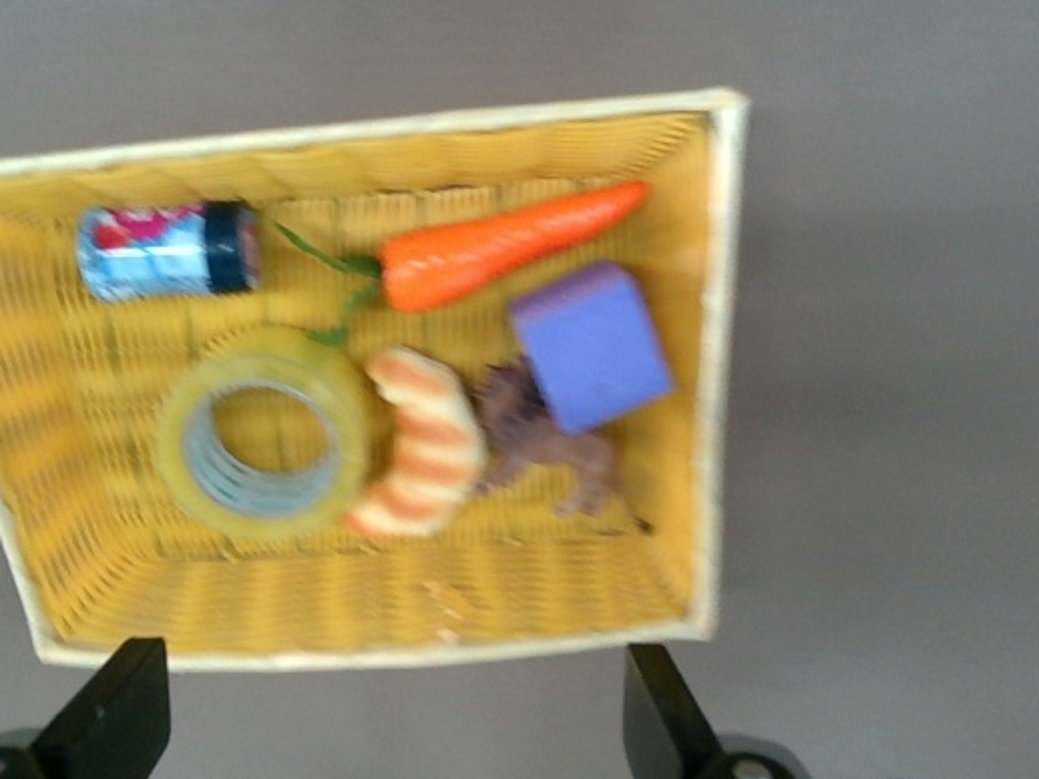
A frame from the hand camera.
1. If you set the tape next to the yellow woven tray at pixel (x=63, y=376) on a table, which would be smaller?
(A) the yellow woven tray
(B) the tape
(B)
2. The yellow woven tray at pixel (x=63, y=376) is fixed in place; which horizontal direction should the tape be shifted to reach it?
(A) right
(B) left
(B)
